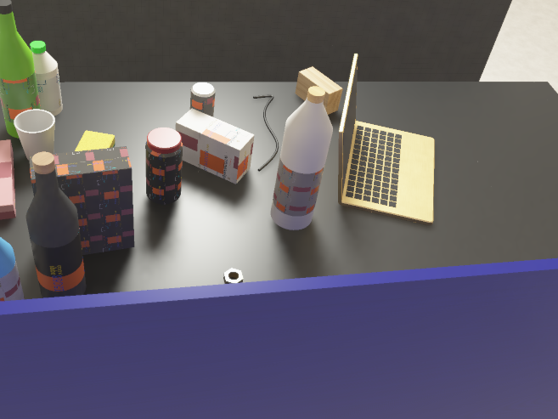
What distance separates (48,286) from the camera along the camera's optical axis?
1.08 m

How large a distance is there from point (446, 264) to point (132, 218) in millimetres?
625

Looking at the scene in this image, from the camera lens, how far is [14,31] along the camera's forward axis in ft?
4.09

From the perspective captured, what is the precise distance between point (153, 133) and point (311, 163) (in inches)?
12.21

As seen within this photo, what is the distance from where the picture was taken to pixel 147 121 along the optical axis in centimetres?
149.6

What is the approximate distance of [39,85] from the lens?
1.40 meters

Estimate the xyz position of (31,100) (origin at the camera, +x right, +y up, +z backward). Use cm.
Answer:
(-51.8, 22.8, -134.8)

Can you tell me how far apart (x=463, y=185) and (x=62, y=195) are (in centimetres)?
90.6

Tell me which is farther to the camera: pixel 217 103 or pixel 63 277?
pixel 217 103

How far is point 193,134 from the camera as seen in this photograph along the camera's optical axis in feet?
4.43

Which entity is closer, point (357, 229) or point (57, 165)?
point (57, 165)

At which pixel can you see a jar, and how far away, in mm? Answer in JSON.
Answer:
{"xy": [163, 165], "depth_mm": 1231}

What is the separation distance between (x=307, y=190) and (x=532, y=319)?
457 mm

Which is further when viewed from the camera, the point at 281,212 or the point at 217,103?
the point at 217,103

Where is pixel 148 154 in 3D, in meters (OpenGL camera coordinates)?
(-0.250, 0.106, -1.228)

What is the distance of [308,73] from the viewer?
160.6 centimetres

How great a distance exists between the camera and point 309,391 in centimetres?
107.2

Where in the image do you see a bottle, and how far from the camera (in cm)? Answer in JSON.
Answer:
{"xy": [14, 68], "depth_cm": 127.5}

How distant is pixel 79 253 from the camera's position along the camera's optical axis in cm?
106.3
